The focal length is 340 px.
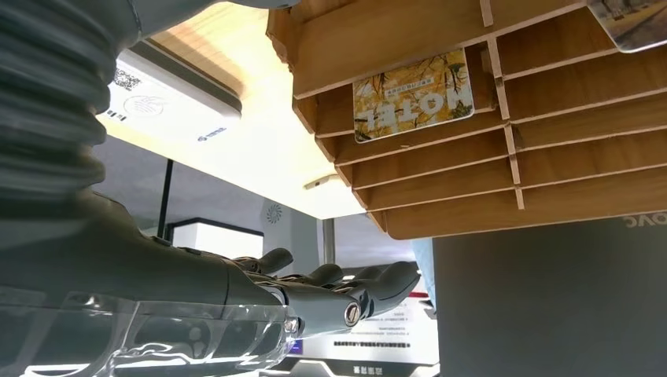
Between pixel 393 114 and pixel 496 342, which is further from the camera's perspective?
pixel 496 342

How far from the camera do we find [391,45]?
0.165 metres

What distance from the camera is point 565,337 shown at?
225mm

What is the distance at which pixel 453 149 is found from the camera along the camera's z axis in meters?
0.211

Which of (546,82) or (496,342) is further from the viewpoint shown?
(496,342)

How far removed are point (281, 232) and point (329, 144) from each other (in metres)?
1.324

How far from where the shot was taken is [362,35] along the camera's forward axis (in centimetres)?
17.5

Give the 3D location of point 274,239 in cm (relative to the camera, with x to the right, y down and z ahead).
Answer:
(-26.4, 20.8, 153.1)

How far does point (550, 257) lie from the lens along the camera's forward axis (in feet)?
0.805

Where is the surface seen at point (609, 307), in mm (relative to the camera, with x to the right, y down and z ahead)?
(181, 75, 218)

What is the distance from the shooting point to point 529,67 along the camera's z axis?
155mm

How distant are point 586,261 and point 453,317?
102 millimetres

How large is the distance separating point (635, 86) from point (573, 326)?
0.157 metres

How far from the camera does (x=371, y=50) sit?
170 mm

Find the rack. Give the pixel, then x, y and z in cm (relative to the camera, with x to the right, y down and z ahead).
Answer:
(550,165), at (13.2, -1.7, 20.3)

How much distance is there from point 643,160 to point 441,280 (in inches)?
6.20

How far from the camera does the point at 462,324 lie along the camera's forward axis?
26.4 cm
